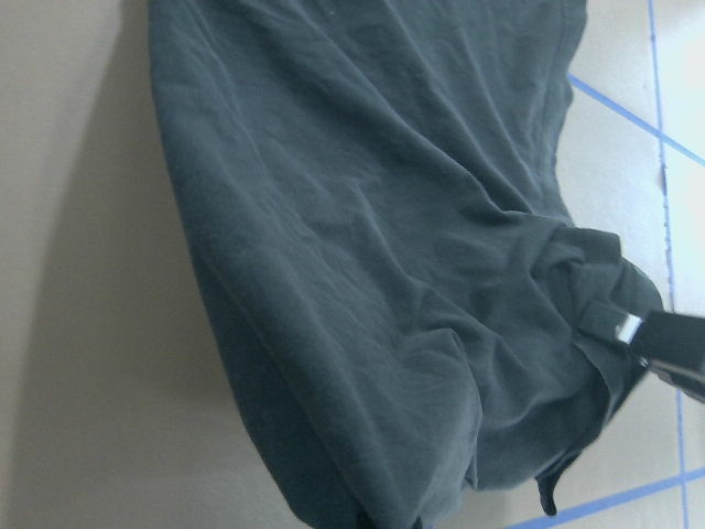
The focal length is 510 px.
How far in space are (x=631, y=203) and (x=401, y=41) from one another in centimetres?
34.8

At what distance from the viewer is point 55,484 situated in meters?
0.206

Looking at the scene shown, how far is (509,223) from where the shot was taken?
35.9 centimetres

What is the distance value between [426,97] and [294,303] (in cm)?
19.7

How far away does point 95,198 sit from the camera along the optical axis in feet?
0.742

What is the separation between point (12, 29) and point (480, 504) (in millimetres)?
377

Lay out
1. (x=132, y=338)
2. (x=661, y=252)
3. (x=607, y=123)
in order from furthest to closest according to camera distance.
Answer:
1. (x=661, y=252)
2. (x=607, y=123)
3. (x=132, y=338)

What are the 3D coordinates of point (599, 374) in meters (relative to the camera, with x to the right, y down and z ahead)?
(0.156, 0.067, 0.323)

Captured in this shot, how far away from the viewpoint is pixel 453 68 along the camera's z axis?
15.05 inches

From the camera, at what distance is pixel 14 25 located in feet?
0.703

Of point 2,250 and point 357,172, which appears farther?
point 357,172

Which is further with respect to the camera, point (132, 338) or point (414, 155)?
point (414, 155)

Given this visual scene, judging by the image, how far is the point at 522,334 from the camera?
334mm

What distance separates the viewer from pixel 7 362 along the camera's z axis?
0.201 m

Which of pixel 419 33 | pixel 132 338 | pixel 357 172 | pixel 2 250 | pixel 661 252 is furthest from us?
pixel 661 252

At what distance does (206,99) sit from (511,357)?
229 millimetres

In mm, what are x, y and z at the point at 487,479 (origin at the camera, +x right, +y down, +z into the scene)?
(81, 128, 309)

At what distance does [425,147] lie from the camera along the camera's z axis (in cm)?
33.1

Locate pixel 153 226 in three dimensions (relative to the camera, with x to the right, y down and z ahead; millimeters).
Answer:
(-93, -19, 240)

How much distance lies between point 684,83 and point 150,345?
0.758 m

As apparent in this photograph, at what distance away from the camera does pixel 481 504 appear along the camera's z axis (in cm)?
35.3

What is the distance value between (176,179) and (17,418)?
11.6cm

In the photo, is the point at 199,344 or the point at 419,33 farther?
the point at 419,33
